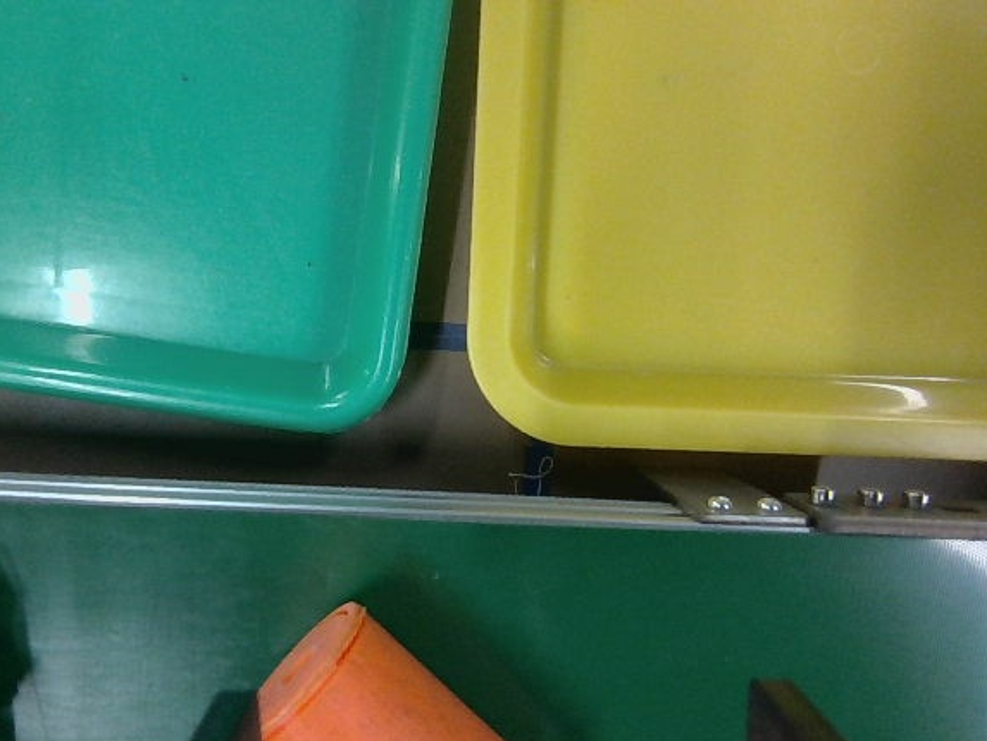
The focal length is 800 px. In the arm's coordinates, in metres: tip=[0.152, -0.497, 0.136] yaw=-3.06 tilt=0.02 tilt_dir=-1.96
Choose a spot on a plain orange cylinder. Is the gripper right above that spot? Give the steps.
Plain orange cylinder: at (400, 740)
Going straight down, the gripper lands at: (478, 592)
Offset right in the image ~ -0.021 m
Offset up in the image ~ -0.022 m
Image right, in the arm's axes = (cos(yaw), sin(yaw)) = (cos(-3.06), sin(-3.06)) = (-0.997, -0.082)
Image up, in the arm's axes = (-sin(yaw), cos(yaw)) = (0.082, -0.997)
Move = offset right * image right + offset up * image up = -0.021 * (-0.997, -0.082) + (-0.022) * (0.082, -0.997) = (0.019, 0.024) m
New position = tip + move = (0.152, -0.497) + (0.019, 0.024) = (0.171, -0.473) m
Length of the move = sqrt(0.019**2 + 0.024**2) = 0.031 m
Lined up (within 0.02 m)? 0.031 >= 0.02, so no
